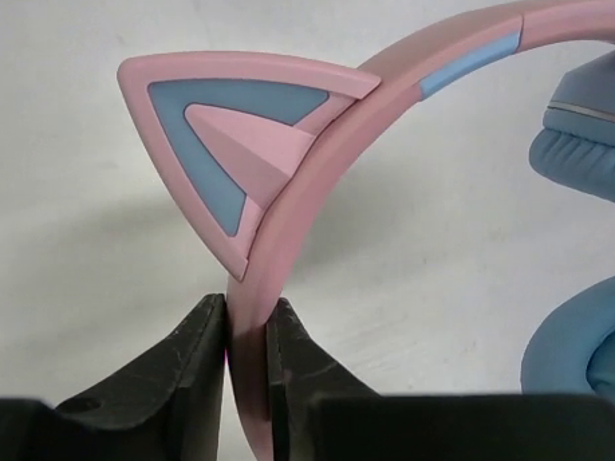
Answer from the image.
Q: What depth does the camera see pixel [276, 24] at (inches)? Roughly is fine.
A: 12
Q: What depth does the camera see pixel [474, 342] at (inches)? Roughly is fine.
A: 14
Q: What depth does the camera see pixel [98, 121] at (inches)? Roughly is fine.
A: 11
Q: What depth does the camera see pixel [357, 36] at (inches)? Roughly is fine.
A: 13
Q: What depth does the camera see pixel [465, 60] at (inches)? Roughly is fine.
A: 5
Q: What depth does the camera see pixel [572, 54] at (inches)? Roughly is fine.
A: 15
